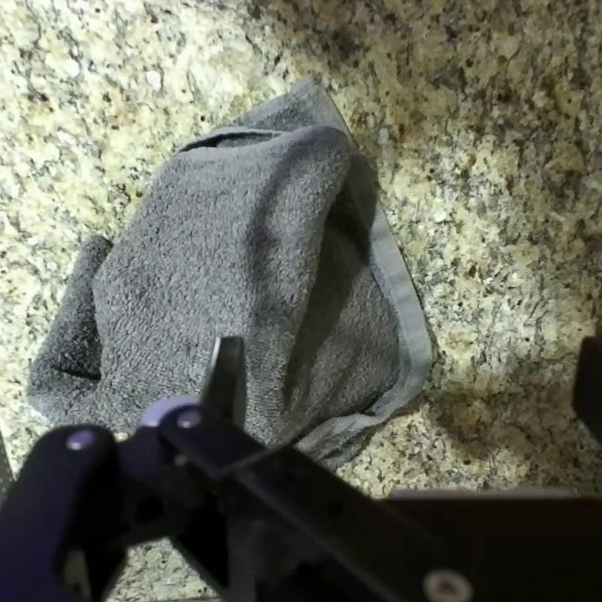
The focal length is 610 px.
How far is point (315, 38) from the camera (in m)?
0.423
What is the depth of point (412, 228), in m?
0.472
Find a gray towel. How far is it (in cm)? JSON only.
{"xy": [253, 256], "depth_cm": 33.5}
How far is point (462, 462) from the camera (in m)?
0.550
